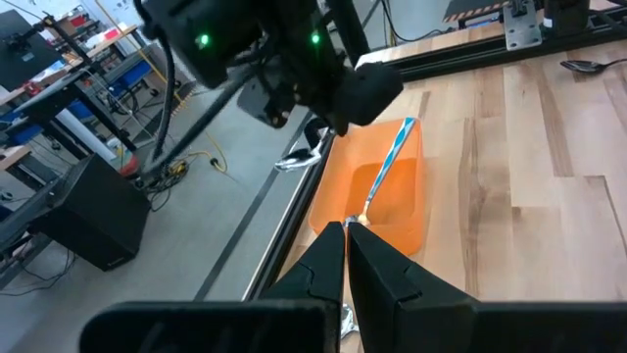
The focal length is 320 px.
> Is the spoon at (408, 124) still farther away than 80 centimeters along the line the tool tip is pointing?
no
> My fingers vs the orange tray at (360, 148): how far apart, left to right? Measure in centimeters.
My estimate is 5.7 centimeters right.
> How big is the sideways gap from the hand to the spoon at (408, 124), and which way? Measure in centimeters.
That's 11.3 centimeters right.
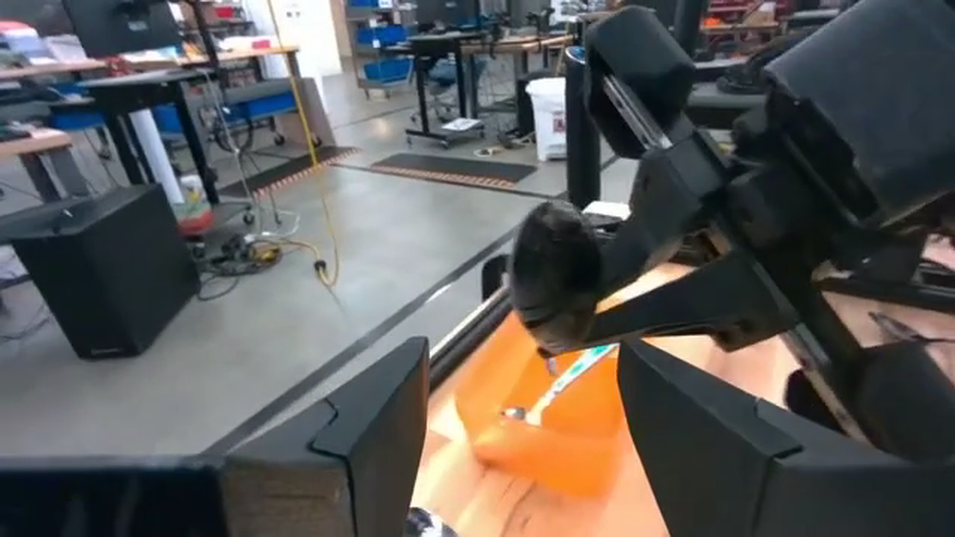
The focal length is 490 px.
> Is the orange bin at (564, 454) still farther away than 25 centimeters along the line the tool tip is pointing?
no
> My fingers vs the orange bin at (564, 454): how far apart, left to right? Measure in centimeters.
My estimate is 4.6 centimeters right.
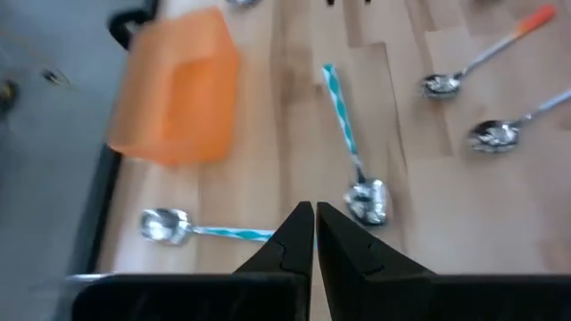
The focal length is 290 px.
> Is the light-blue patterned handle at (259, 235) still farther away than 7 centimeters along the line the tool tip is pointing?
yes
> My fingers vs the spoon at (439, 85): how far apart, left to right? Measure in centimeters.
My estimate is 14.0 centimeters right.
